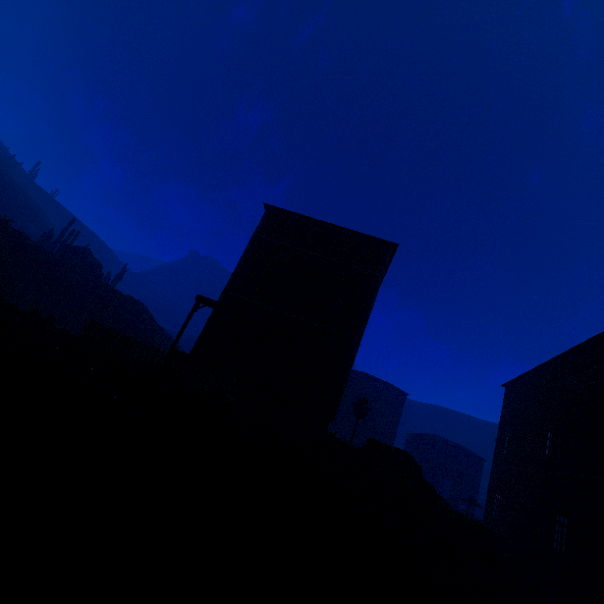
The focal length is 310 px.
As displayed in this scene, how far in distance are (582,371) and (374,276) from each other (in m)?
10.9

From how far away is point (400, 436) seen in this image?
79.4 metres

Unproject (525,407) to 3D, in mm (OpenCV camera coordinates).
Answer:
(14444, 6775, 20300)

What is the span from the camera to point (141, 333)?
1177 inches

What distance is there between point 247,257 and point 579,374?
18.1m

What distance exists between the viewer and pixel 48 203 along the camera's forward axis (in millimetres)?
74042

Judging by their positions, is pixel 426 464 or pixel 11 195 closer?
pixel 426 464

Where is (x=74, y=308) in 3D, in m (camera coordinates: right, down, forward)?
(-18.74, 0.56, 25.81)

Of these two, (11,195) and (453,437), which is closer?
(11,195)

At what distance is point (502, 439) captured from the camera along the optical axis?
74.2ft

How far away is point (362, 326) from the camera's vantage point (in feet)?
54.3

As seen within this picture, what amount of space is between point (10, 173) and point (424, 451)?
91.0 m

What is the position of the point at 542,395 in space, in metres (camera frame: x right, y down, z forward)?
(14.13, 5.48, 18.49)

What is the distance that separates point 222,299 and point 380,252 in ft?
30.8

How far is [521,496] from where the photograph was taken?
1754cm

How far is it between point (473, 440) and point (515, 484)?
68235 mm

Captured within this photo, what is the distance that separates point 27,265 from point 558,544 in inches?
1434

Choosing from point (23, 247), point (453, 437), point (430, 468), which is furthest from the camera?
point (453, 437)

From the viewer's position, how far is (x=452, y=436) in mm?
79529

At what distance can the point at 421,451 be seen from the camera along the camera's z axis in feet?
137

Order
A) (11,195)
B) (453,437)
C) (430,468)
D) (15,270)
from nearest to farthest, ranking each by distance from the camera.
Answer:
1. (15,270)
2. (430,468)
3. (11,195)
4. (453,437)

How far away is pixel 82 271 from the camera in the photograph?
3118 centimetres

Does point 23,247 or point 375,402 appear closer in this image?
point 23,247
